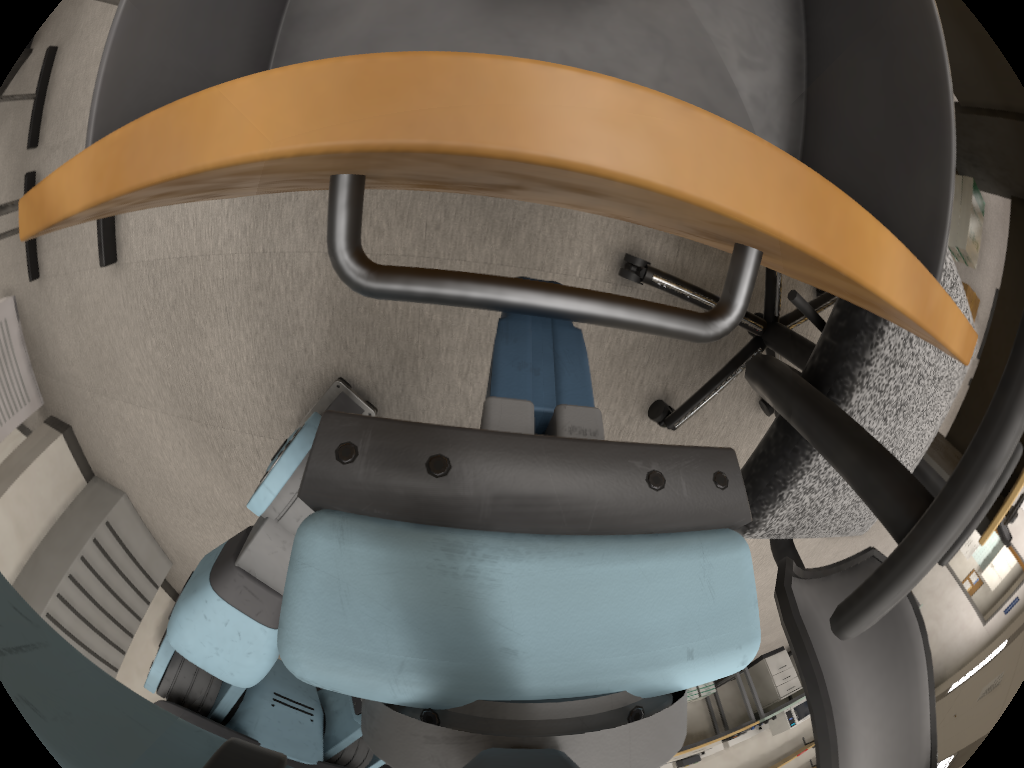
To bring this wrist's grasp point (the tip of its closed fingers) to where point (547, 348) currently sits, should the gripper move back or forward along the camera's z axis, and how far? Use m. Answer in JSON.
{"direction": "back", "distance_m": 0.034}

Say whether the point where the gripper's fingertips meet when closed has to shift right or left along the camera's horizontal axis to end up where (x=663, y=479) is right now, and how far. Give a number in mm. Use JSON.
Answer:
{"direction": "right", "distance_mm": 25}

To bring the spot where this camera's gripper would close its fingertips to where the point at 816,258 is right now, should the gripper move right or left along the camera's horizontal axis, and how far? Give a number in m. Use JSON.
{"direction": "right", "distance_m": 0.054}

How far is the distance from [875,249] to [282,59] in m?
0.268

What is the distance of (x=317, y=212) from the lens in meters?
0.576

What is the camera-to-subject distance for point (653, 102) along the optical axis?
0.037 metres

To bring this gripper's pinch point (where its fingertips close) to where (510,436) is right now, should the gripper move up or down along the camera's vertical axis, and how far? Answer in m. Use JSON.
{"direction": "down", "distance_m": 0.034}

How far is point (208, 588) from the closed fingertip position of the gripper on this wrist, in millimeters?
416

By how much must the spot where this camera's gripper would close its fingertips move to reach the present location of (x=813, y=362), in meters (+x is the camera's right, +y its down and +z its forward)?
(0.307, 0.001, 0.148)

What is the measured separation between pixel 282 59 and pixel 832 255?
257 millimetres

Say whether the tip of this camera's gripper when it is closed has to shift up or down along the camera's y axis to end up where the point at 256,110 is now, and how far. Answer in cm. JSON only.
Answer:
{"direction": "up", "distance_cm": 1.9}

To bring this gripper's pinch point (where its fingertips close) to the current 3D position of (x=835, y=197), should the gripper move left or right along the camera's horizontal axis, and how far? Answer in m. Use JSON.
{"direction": "right", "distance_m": 0.056}

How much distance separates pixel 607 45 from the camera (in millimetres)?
121

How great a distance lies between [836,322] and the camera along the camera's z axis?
0.822ft

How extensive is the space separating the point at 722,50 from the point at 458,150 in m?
0.220

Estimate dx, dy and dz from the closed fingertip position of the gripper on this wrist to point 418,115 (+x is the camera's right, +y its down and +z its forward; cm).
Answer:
(-1.9, -1.3, -9.1)

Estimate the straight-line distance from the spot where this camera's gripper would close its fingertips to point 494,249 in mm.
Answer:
558

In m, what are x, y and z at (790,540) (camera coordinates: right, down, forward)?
(0.457, 0.257, 0.419)

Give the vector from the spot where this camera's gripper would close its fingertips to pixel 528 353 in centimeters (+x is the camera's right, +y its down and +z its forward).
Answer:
(-0.2, 1.6, -3.8)

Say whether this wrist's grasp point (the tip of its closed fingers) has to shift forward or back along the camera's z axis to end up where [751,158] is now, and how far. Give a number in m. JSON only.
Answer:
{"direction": "back", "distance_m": 0.089}
